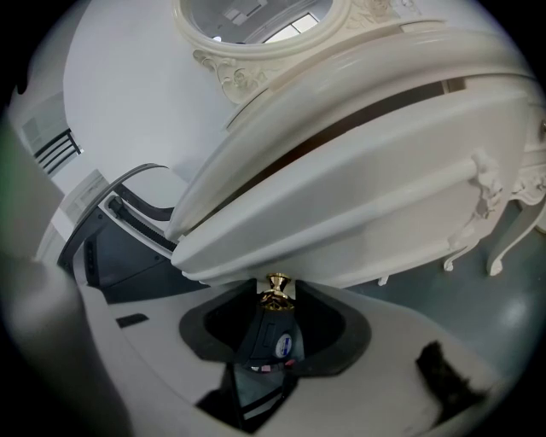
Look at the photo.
(1) what depth is point (171,196) at
Solution: roughly 42.2 centimetres
(2) For my depth test, please say which of the small gold metal knob seen at (276,291) and point (175,117) is the farther object.
Solution: point (175,117)
(3) Distance, the small gold metal knob seen at (276,291) to point (298,266)?
Solution: roughly 2.8 centimetres
(4) Tell me which of point (298,266) and point (301,218) sits nearer to the lens.
Solution: point (301,218)
(5) the depth at point (223,161)?
Solution: roughly 7.8 centimetres
(6) I want to know how far point (305,208) is from the camera.
Solution: roughly 6.5 centimetres
